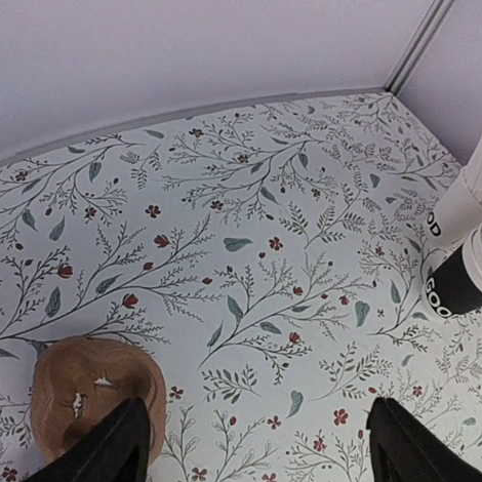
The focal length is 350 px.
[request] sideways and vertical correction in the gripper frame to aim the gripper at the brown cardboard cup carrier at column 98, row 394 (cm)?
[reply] 13.8 cm left, 14.3 cm down.
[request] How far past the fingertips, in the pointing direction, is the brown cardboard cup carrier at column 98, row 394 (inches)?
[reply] About 4.5 in.
